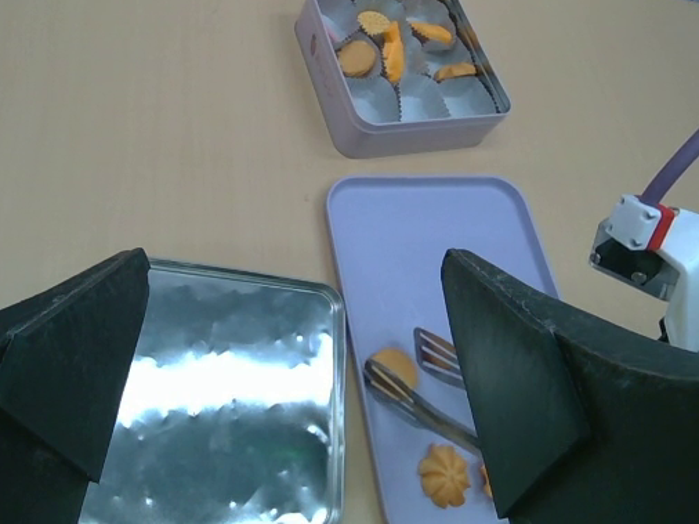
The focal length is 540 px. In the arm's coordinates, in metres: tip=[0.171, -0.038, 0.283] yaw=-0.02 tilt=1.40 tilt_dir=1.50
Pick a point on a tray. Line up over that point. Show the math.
Tray: at (227, 434)
Spot straight below the gripper: (195, 404)
Error right in the image ≈ 0.024 m
Error up in the image ≈ -0.019 m
Image right, in the arm's axes = (cos(yaw), sin(yaw)) = (cos(-0.02), sin(-0.02)) = (1.000, -0.020)
Image up, in the arm's axes = (-sin(yaw), cos(yaw)) = (0.020, 1.000)
Move = error right × image right + error up × image up = 0.024 × (1.000, -0.020) + (-0.019) × (0.020, 1.000) = (0.024, -0.019) m
Goal = tip + move = (0.171, -0.038) + (0.024, -0.019) = (0.195, -0.057) m
Length of the move = √(0.024² + (-0.019)²) = 0.031 m
Lined up to begin with (within 0.02 m)? 0.031 ≥ 0.02, so no
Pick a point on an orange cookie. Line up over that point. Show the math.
Orange cookie: at (442, 469)
Spot straight below the gripper: (195, 404)
Error right in the image ≈ 0.187 m
Error up in the image ≈ -0.039 m
Image right, in the arm's axes = (cos(yaw), sin(yaw)) = (cos(-0.02), sin(-0.02)) = (1.000, -0.020)
Image up, in the arm's axes = (-sin(yaw), cos(yaw)) = (0.020, 1.000)
Move = error right × image right + error up × image up = 0.187 × (1.000, -0.020) + (-0.039) × (0.020, 1.000) = (0.186, -0.043) m
Goal = tip + move = (0.171, -0.038) + (0.186, -0.043) = (0.357, -0.081) m
Length of the move = √(0.186² + (-0.043)²) = 0.191 m
Lined up to begin with (within 0.02 m)? 0.191 ≥ 0.02, so no
